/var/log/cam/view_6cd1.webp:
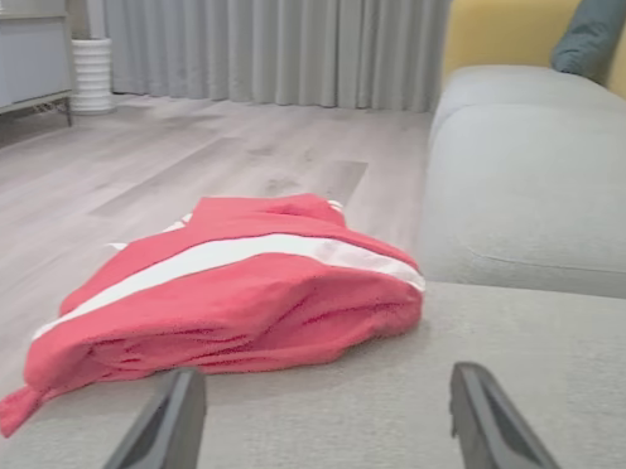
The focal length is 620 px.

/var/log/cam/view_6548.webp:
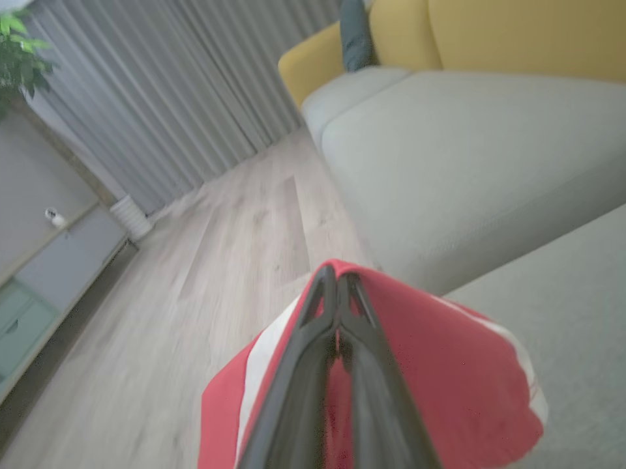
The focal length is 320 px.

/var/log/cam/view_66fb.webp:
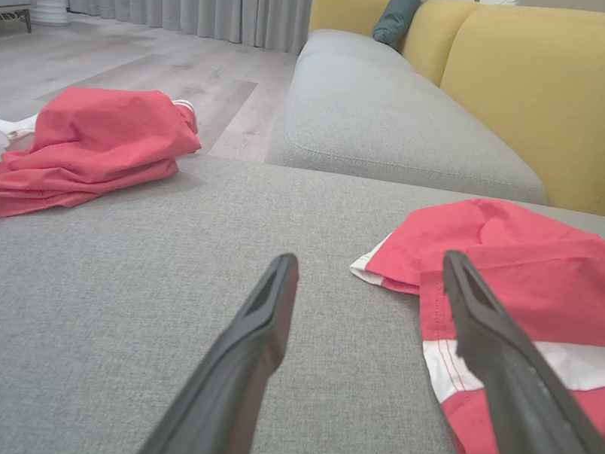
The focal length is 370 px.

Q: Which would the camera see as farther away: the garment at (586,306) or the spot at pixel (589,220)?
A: The spot at pixel (589,220) is the farther one.
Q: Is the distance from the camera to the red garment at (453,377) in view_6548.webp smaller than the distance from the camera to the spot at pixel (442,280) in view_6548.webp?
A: Yes
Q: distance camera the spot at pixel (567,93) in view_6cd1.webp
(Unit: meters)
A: I'd say 1.87 meters.
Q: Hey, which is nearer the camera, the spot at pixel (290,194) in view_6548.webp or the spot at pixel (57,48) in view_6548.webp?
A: Going with the spot at pixel (290,194) in view_6548.webp.
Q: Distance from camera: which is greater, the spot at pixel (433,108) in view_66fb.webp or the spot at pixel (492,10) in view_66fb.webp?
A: Probably the spot at pixel (492,10) in view_66fb.webp.
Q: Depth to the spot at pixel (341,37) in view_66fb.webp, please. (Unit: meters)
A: Approximately 2.17 meters.
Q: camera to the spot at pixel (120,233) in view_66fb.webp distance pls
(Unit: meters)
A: Its depth is about 0.32 meters.
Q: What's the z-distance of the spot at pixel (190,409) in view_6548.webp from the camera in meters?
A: Around 0.97 meters.
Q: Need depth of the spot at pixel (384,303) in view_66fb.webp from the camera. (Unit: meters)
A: 0.27 meters from the camera.
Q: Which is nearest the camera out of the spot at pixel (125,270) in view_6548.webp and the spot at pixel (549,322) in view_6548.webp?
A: The spot at pixel (549,322) in view_6548.webp, it seems.
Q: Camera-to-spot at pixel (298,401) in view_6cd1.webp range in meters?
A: Estimated at 0.35 meters.
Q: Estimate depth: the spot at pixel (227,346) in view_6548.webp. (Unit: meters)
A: About 1.12 meters from the camera.
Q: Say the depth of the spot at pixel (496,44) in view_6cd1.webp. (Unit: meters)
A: The spot at pixel (496,44) in view_6cd1.webp sits about 2.82 meters away.
